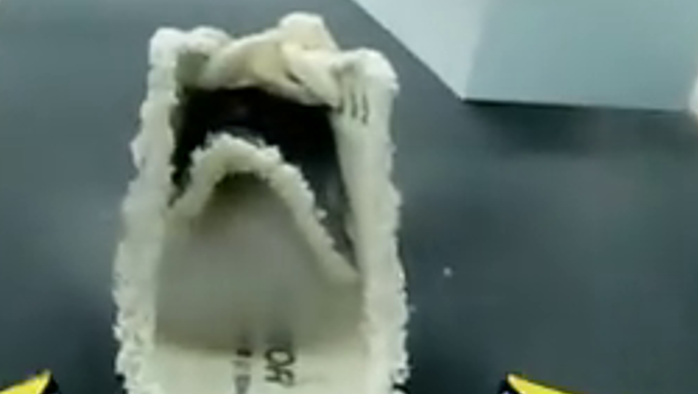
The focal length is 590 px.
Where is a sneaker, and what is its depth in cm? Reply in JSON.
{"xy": [261, 286], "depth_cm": 18.1}
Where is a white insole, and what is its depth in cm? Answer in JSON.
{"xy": [261, 359], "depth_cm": 16.9}
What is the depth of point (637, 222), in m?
0.317
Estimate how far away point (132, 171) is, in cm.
29.1
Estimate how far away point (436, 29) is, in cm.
45.8
